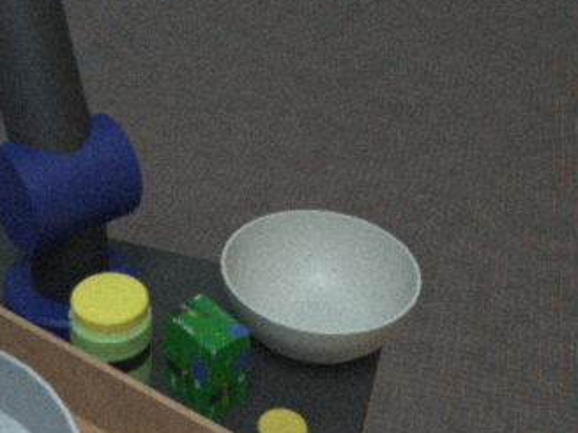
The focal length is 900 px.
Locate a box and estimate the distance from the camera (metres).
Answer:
(205, 356), 0.731 metres

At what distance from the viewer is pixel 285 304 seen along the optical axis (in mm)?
893

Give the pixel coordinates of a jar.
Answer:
[114, 324]

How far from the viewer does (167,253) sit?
0.95m

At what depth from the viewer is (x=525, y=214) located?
8.285ft

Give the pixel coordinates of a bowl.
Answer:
(319,283)

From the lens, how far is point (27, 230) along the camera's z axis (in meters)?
0.74
